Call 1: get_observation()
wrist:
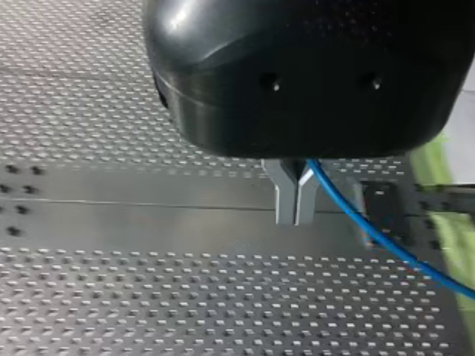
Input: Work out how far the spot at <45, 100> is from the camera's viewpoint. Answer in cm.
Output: The camera is separated from the spot at <45, 100> by 66.7 cm.
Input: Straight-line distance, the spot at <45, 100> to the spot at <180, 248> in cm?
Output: In the real scene, the spot at <45, 100> and the spot at <180, 248> are separated by 31.7 cm, point to point.
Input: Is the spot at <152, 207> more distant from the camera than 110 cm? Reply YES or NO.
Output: NO
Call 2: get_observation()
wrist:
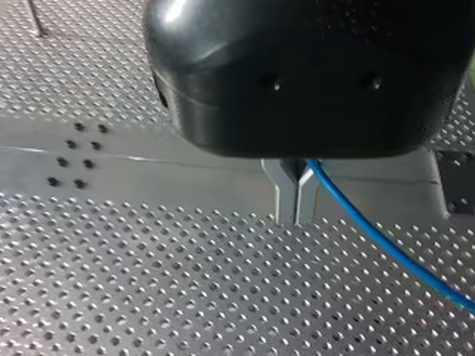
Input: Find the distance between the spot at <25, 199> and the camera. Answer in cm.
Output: The spot at <25, 199> is at a depth of 50.9 cm.
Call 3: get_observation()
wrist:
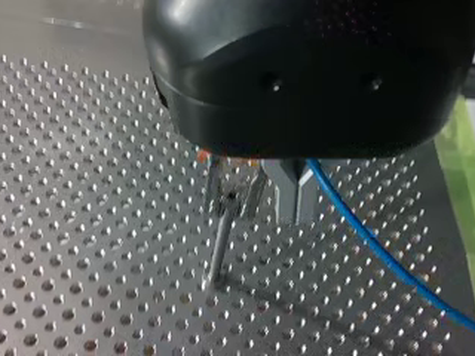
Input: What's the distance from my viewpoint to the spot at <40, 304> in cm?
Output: Measured from the camera, the spot at <40, 304> is 33.0 cm away.
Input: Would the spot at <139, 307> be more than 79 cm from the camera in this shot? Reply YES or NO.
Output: NO
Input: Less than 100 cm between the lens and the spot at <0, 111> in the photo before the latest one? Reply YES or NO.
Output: YES
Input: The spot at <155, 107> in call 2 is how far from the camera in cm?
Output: The depth of the spot at <155, 107> in call 2 is 61.0 cm.
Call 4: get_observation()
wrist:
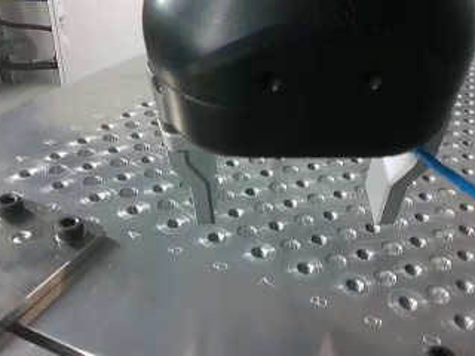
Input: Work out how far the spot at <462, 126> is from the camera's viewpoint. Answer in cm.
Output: From where the picture was taken, the spot at <462, 126> is about 30.6 cm away.
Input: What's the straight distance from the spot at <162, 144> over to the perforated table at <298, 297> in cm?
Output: The distance of the spot at <162, 144> from the perforated table at <298, 297> is about 13.0 cm.
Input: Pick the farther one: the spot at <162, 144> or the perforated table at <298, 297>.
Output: Of the two, the spot at <162, 144> and the perforated table at <298, 297>, the farther is the spot at <162, 144>.
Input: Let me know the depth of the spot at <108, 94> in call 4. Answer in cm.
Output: Judging by eye, the spot at <108, 94> in call 4 is 31.0 cm from the camera.
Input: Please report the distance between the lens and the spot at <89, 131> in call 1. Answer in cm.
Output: The spot at <89, 131> in call 1 is at a depth of 63.4 cm.
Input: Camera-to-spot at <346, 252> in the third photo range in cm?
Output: The estimated depth of the spot at <346, 252> in the third photo from the camera is 38.6 cm.
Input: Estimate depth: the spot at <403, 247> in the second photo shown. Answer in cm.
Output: From the lens, the spot at <403, 247> in the second photo shown is about 47.1 cm away.
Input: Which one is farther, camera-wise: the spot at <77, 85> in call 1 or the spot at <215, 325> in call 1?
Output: Comparing the spot at <77, 85> in call 1 with the spot at <215, 325> in call 1, the object at greater depth is the spot at <77, 85> in call 1.
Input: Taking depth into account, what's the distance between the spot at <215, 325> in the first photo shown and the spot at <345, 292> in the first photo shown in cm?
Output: Measured in 3D, the distance from the spot at <215, 325> in the first photo shown to the spot at <345, 292> in the first photo shown is 14.9 cm.
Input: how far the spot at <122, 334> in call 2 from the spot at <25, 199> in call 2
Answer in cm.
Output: The segment joining the spot at <122, 334> in call 2 and the spot at <25, 199> in call 2 has a length of 19.9 cm.
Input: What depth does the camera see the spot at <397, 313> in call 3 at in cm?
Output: Looking through the camera, the spot at <397, 313> in call 3 is about 35.9 cm away.
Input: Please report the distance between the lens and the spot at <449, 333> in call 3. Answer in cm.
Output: Along the camera's viewing axis, the spot at <449, 333> in call 3 is 35.4 cm out.
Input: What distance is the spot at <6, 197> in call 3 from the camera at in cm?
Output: The range from the camera to the spot at <6, 197> in call 3 is 37.7 cm.
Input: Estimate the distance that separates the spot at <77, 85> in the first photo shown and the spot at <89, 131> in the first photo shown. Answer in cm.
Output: distance from the spot at <77, 85> in the first photo shown to the spot at <89, 131> in the first photo shown is roughly 10.0 cm
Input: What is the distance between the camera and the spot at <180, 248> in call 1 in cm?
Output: The image puts the spot at <180, 248> in call 1 at a depth of 52.4 cm.
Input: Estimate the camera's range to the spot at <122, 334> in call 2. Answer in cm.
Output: From where the picture was taken, the spot at <122, 334> in call 2 is about 41.1 cm away.
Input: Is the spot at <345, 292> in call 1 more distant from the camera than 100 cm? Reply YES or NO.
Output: NO
